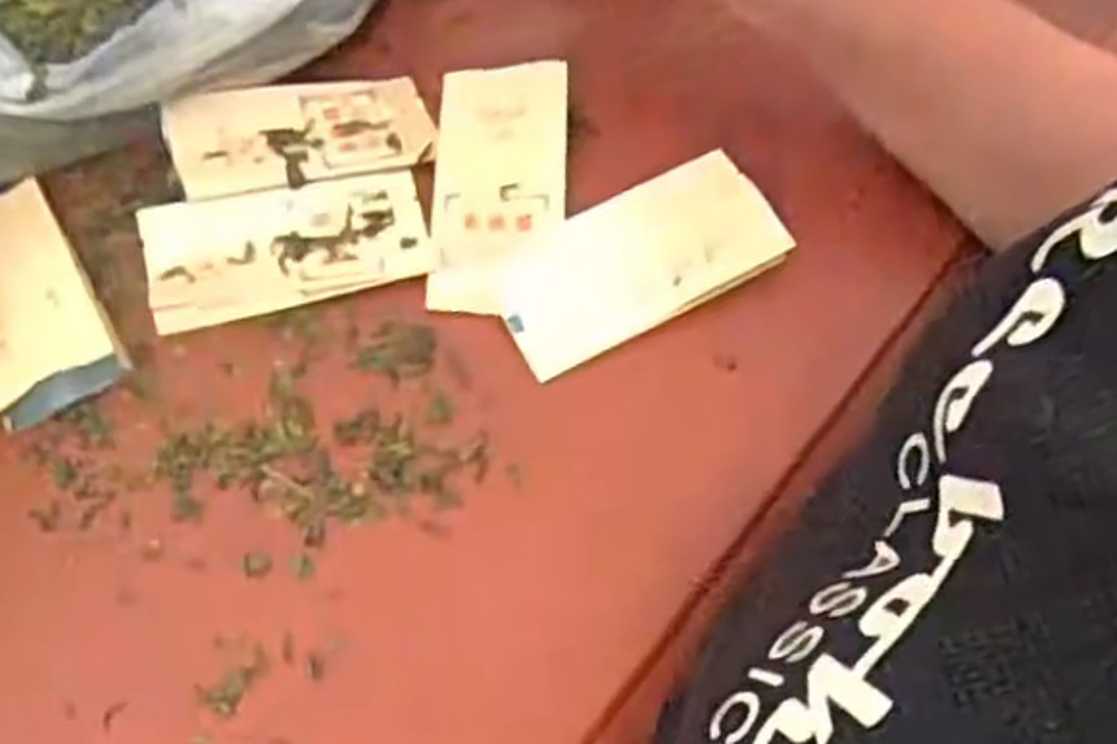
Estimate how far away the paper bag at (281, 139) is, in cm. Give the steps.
Endpoints: (168, 151), (431, 115)
True size ≈ 10.7 cm
Size in the image = √((431 - 168)² + (151 - 115)²) = 265 px
Focal length ≈ 1180 px
Depth = focal length × true size / size in the image = 1180 × 10.7 / 265 = 47.6 cm
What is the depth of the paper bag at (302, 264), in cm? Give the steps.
Endpoints: (146, 276), (426, 220)
True size ≈ 11.0 cm
Size in the image = √((426 - 146)² + (276 - 220)²) = 286 px
Depth = focal length × true size / size in the image = 1180 × 11.0 / 286 = 45.4 cm
